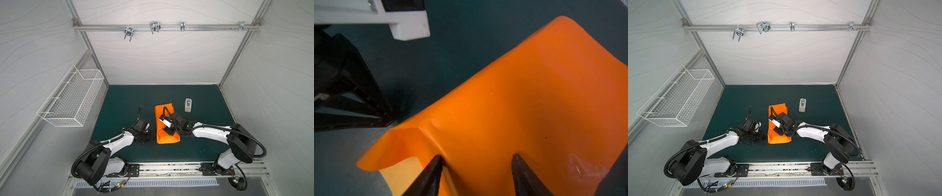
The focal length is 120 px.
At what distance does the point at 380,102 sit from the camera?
0.399ft

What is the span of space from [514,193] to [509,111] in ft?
0.19

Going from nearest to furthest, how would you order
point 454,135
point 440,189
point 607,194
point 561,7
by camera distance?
point 454,135 → point 440,189 → point 607,194 → point 561,7

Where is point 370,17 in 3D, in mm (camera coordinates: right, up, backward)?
(-67, 51, -78)

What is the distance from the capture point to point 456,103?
0.351 ft

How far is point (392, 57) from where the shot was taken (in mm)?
190

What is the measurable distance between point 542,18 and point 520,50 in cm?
19.7

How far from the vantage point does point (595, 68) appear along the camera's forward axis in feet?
0.47

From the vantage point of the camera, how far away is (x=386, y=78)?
18.1 centimetres

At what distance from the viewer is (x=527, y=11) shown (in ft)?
0.84

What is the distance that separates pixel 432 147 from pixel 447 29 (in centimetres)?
19.7

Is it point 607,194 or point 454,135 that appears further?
point 607,194

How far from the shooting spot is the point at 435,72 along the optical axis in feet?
0.64

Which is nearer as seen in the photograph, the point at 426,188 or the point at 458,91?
the point at 426,188

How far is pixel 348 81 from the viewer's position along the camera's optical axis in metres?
0.09

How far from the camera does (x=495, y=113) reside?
111mm

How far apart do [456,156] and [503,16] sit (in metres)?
0.26

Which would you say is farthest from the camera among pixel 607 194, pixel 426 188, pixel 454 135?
pixel 607 194

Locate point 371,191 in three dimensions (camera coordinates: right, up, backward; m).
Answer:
(-0.121, -0.107, -0.145)

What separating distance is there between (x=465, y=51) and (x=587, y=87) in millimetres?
176

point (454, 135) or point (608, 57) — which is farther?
point (608, 57)

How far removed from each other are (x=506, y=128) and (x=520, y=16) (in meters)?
0.25

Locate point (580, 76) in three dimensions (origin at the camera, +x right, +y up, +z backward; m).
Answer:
(0.128, 0.023, -0.136)
